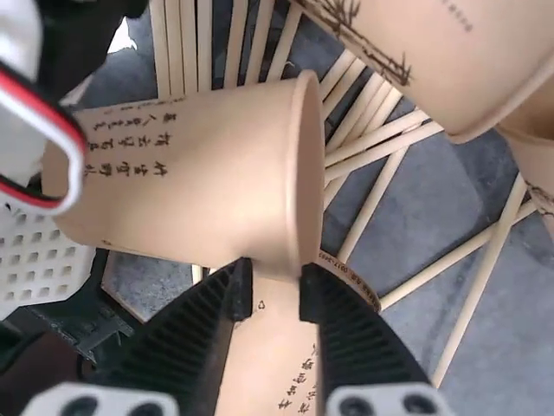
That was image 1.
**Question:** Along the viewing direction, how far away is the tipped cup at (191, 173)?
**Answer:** Around 12.2 centimetres

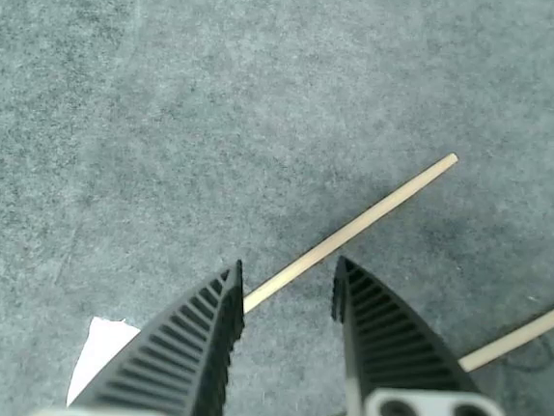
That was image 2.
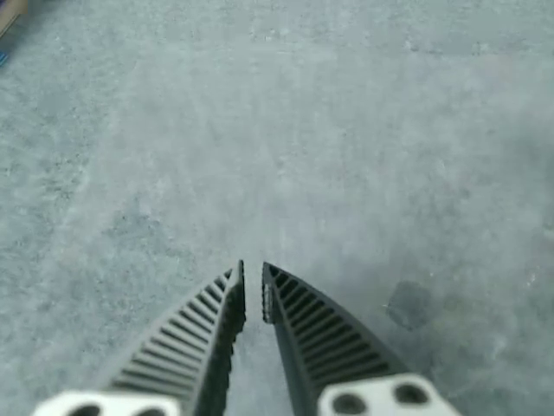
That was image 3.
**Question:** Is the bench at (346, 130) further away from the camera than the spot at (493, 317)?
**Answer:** Yep

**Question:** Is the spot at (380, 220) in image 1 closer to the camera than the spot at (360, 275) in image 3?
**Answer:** Yep

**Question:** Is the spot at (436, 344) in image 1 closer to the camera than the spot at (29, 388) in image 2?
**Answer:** Nope

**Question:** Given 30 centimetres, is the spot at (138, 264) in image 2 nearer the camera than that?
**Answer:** Yep

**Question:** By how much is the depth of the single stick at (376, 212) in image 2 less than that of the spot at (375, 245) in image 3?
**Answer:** 5.0 centimetres

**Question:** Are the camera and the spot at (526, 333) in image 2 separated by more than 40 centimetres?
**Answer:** Nope

